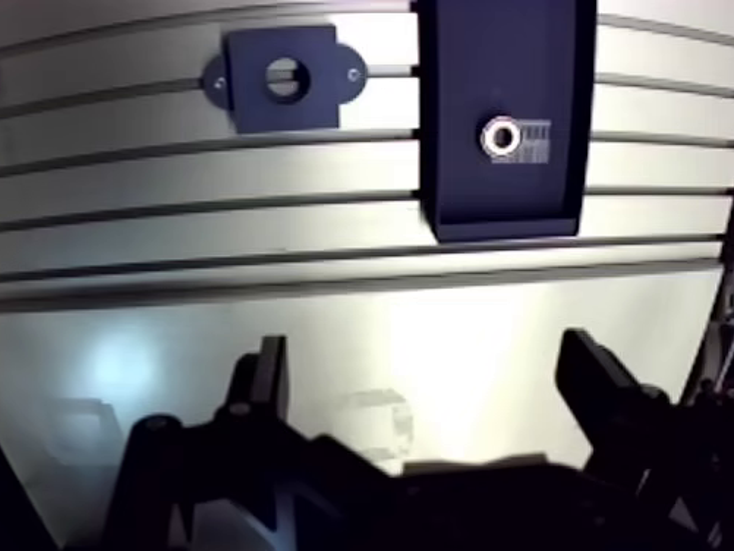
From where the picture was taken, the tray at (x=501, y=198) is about 45.2 centimeters away.
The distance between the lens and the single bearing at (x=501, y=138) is 42.6 centimeters.
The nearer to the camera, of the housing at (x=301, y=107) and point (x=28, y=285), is the housing at (x=301, y=107).
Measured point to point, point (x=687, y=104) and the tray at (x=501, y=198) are 20.4 centimeters apart.
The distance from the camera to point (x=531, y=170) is 44.3 centimeters.
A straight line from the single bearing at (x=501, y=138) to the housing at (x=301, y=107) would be 15.9 centimeters long.
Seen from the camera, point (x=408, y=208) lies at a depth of 45.5 centimeters.
